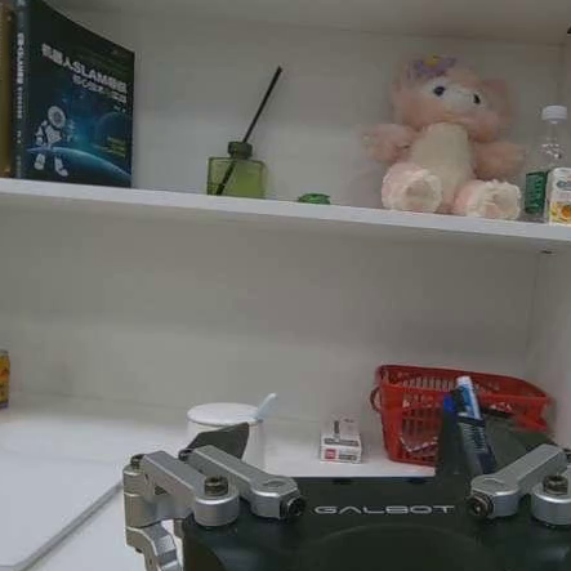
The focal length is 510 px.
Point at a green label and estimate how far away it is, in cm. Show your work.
Location: (536, 179)
Opposite edges: (536, 172), (536, 214)
Size in pixels = 214 - 172 = 42 px
Real size ≈ 6.0 cm
Depth = focal length * real size / size in pixels = 510 * 6.0 / 42 = 72.9 cm
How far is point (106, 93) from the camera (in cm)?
79.3
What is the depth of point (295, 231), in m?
0.814
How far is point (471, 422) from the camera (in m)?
0.582
